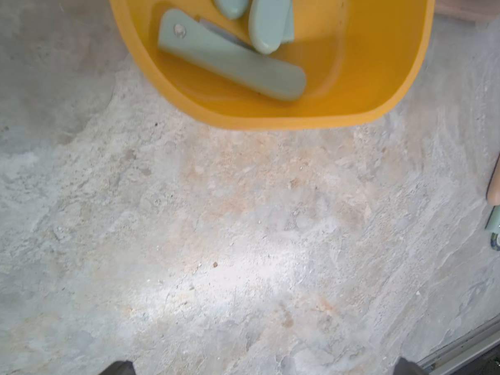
Is the yellow box at (373,116) positioned to the left or right of the gripper in this frame? Reply in plain English.
Answer: I'm going with right.
From the tips of the fingers, how far forward along the approach axis is the yellow box at (373,116)? Reply in plain English.
Answer: Still 10.0 cm.
Looking at the wrist camera feed, what's the up/down separation between the yellow box at (373,116) and the gripper's pointing line? Reply in plain English.
Answer: Roughly 6.2 cm up.
